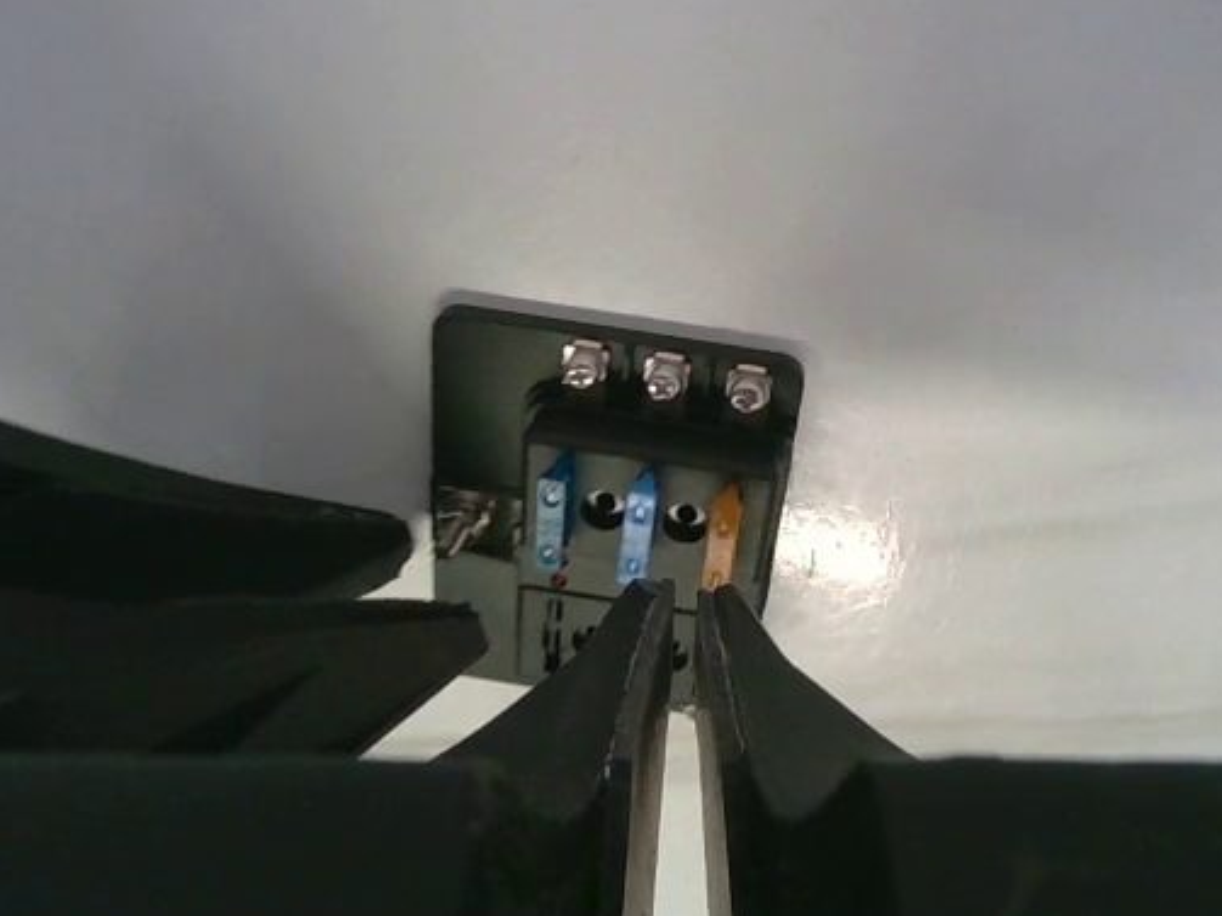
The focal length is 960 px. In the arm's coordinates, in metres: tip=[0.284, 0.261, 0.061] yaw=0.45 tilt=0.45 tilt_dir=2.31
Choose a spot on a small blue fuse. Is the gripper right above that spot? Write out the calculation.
Small blue fuse: at (555, 487)
Where the gripper would land: (689, 517)
Gap right in the image ≈ -0.024 m
Gap up in the image ≈ 0.007 m
Image right, in the arm's axes = (cos(yaw), sin(yaw)) = (cos(0.45), sin(0.45)) = (0.900, 0.435)
Image up, in the arm's axes = (-sin(yaw), cos(yaw)) = (-0.435, 0.900)
Move = gap right × image right + gap up × image up = -0.024 × (0.900, 0.435) + 0.007 × (-0.435, 0.900) = (-0.025, -0.004) m
New position = tip + move = (0.284, 0.261) + (-0.025, -0.004) = (0.259, 0.257) m
Length of the move = √((-0.025)² + (-0.004)²) = 0.025 m
Lined up (within 0.02 m)? 0.025 ≥ 0.02, so no
